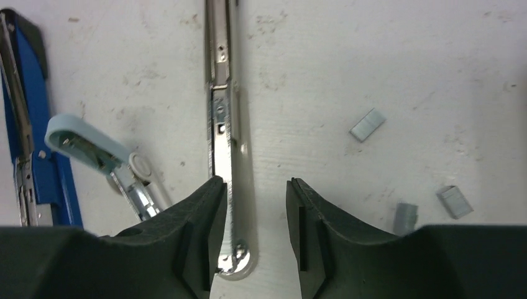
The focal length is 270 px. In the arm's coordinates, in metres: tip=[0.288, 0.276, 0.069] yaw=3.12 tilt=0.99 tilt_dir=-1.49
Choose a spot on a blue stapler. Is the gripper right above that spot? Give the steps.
Blue stapler: pixel (31, 131)
Where the gripper would land: (270, 181)
Error right in the picture ≈ -0.202 m
Error up in the picture ≈ 0.042 m
Picture right, in the arm's axes = (cos(yaw), sin(yaw)) = (cos(3.12), sin(3.12)) = (-1.000, 0.022)
Picture up, in the arm's axes = (-sin(yaw), cos(yaw)) = (-0.022, -1.000)
Move = error right * picture right + error up * picture up = -0.202 * (-1.000, 0.022) + 0.042 * (-0.022, -1.000) = (0.201, -0.046) m
New position = tip + move = (0.288, 0.276) + (0.201, -0.046) = (0.489, 0.230) m
Length of the move = sqrt(0.201^2 + (-0.046)^2) = 0.206 m
Lined up (within 0.02 m)? 0.206 >= 0.02, so no
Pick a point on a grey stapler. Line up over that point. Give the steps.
Grey stapler: pixel (221, 93)
Where the gripper would land: (270, 181)
Error right in the picture ≈ -0.034 m
Error up in the picture ≈ 0.066 m
Picture right, in the arm's axes = (cos(yaw), sin(yaw)) = (cos(3.12), sin(3.12)) = (-1.000, 0.022)
Picture up, in the arm's axes = (-sin(yaw), cos(yaw)) = (-0.022, -1.000)
Move = error right * picture right + error up * picture up = -0.034 * (-1.000, 0.022) + 0.066 * (-0.022, -1.000) = (0.033, -0.067) m
New position = tip + move = (0.288, 0.276) + (0.033, -0.067) = (0.321, 0.209) m
Length of the move = sqrt(0.033^2 + (-0.067)^2) = 0.075 m
Lined up before moving (within 0.02 m)? 0.075 >= 0.02, so no
